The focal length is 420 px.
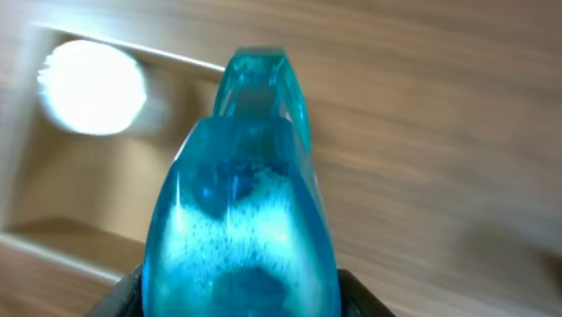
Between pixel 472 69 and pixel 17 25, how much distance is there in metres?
0.478

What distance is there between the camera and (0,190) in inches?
17.13

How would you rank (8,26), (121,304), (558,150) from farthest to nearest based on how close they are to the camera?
(8,26)
(558,150)
(121,304)

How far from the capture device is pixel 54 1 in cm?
42.6

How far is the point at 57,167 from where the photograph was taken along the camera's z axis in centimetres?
43.1

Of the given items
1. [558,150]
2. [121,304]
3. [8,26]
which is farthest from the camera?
[8,26]

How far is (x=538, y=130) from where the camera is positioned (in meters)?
0.402

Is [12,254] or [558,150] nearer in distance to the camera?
[558,150]

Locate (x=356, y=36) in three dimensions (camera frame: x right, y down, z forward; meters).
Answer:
(0.073, -0.120, 0.409)

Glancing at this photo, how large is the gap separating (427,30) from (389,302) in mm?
264

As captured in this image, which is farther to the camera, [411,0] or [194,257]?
[411,0]

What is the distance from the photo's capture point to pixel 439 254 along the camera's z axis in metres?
0.410

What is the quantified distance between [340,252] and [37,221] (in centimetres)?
32.0

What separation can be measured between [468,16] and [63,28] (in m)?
0.416

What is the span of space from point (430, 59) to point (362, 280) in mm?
222

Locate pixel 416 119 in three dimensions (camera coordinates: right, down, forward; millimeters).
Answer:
(129, -37, 408)

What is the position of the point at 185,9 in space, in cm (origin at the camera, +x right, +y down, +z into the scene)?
(-10.0, -15.5, 41.8)

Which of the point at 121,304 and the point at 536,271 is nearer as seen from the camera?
the point at 121,304

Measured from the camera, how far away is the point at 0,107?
0.433 meters

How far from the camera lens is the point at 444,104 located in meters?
0.406

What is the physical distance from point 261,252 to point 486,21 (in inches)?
16.27

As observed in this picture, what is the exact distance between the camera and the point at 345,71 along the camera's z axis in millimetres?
410

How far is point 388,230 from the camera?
0.412 meters
